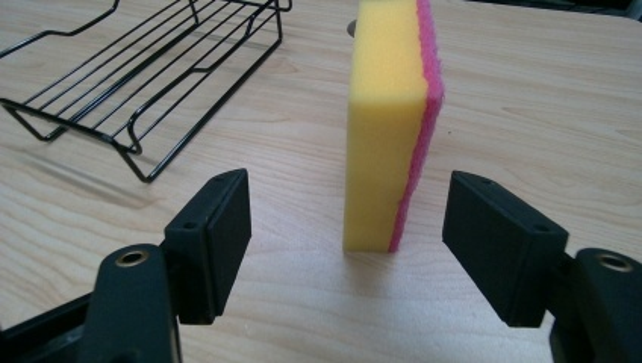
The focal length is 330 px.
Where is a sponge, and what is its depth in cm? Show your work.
Position in the image: (395, 77)
Opposite edges: (349, 123), (433, 128)
Span in the image = sqrt((433 - 349)^2 + (128 - 123)^2) = 84 px
Physical span: about 2.8 cm
Depth = focal length * physical span / span in the image = 330 * 2.8 / 84 = 11.0 cm
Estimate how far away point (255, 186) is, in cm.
22.1
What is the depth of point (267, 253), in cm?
19.1
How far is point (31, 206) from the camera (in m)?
0.222
